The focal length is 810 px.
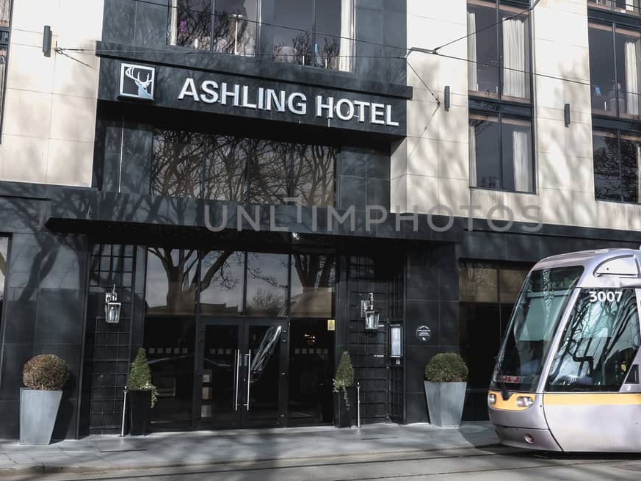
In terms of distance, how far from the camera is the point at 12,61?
1637 centimetres

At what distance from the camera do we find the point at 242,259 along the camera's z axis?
1820 centimetres

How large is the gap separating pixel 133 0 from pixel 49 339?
7247 mm

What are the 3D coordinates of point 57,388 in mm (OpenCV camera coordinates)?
(-4858, 2731, 15393)

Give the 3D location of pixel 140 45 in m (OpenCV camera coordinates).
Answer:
(-3.79, -4.13, 17.18)

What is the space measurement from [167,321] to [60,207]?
3.44 meters

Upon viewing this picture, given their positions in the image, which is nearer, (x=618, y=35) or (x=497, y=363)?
(x=497, y=363)

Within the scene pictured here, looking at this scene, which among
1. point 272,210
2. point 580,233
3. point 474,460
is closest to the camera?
point 474,460

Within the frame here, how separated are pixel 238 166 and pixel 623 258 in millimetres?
8918

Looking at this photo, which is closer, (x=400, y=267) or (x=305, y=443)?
(x=305, y=443)

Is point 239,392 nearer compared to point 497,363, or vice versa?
point 497,363

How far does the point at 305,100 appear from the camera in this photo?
18.2 m

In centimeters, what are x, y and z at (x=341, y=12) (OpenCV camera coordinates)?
(52, -553, 1942)

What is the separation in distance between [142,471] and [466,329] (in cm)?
942

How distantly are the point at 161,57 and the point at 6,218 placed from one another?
452cm

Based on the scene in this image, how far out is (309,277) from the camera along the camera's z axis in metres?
18.8

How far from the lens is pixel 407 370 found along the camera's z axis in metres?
18.5

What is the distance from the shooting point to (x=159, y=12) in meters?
17.5

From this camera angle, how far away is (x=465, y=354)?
63.6 feet

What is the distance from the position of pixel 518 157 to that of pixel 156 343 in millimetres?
9996

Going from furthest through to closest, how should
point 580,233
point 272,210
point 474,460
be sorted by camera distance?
point 580,233, point 272,210, point 474,460

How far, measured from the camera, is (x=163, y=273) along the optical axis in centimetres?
1746

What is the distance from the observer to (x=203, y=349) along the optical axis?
57.6 feet
